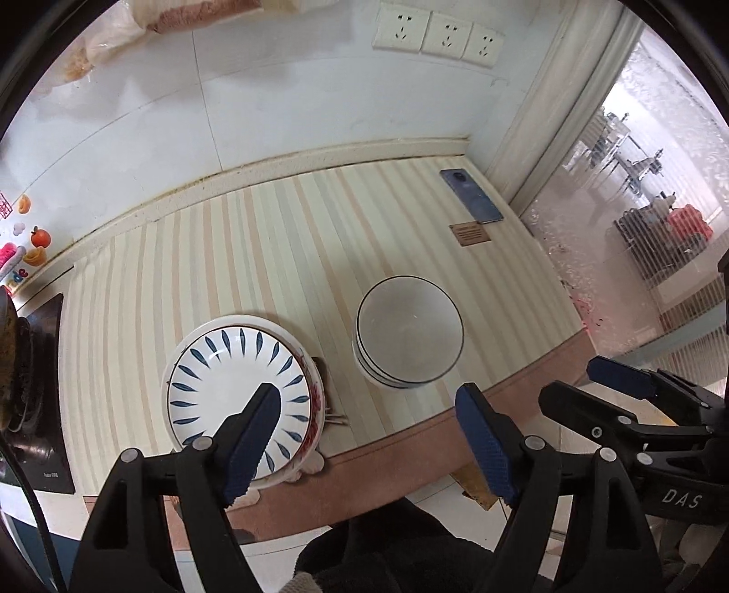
Please give distance of the blue phone near (471, 195) from the small brown tag near (469, 234).
=> Roughly 0.108 metres in a straight line.
From where this photo was taken, how far away is the small brown tag near (469, 234)?
=> It's about 0.468 metres away.
need distance the point at (198, 331) to the point at (336, 283)
=> My estimate is 0.201 metres.
Is the camera more than 0.3 metres away from the blue phone near (471, 195)? (Y/N)
=> Y
